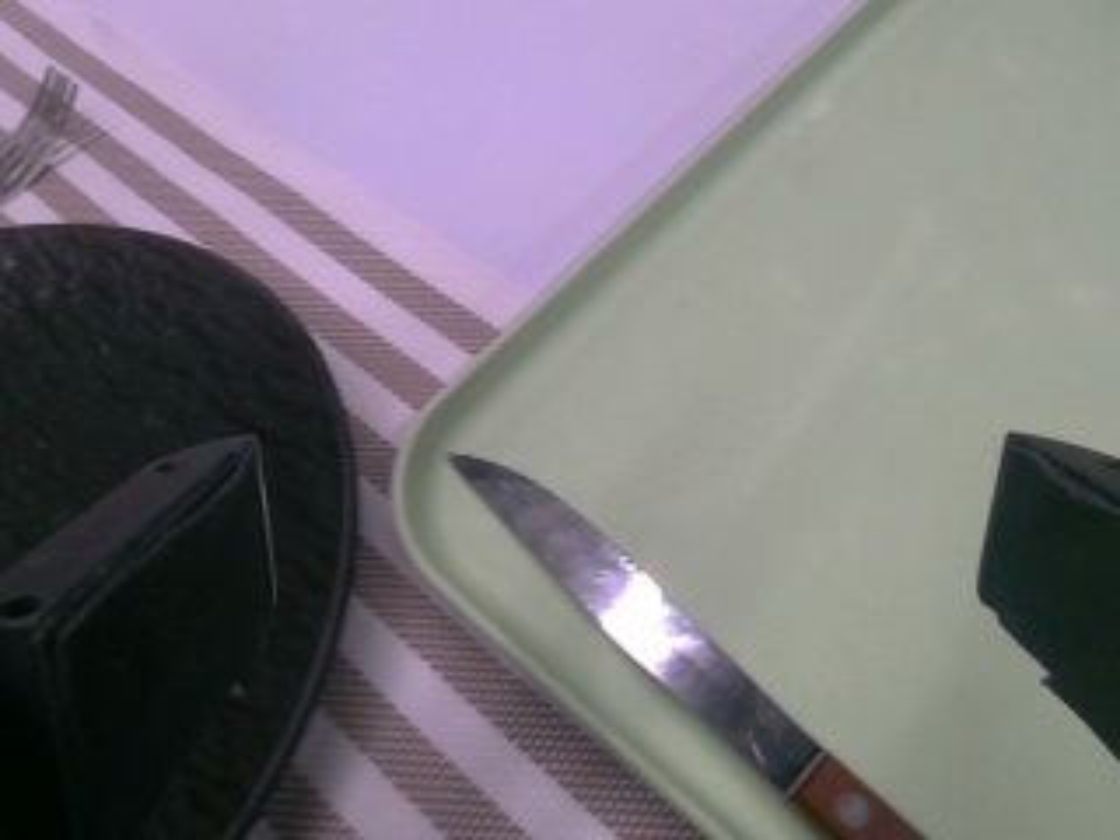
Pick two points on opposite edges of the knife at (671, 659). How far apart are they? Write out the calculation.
Actual size ≈ 1.5 cm
Edges: (654, 678), (700, 630)
Size in the image = sqrt((700 - 654)^2 + (678 - 630)^2) = 66 px
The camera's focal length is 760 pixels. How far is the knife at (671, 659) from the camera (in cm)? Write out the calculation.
Distance from the camera = focal length * actual size / size in the image = 760 * 1.5 / 66 = 17.3 cm
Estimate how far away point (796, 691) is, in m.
0.164
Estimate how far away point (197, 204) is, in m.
0.253
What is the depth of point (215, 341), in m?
0.200
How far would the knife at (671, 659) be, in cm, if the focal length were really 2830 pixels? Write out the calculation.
Distance from the camera = focal length * actual size / size in the image = 2830 * 1.5 / 66 = 64.3 cm
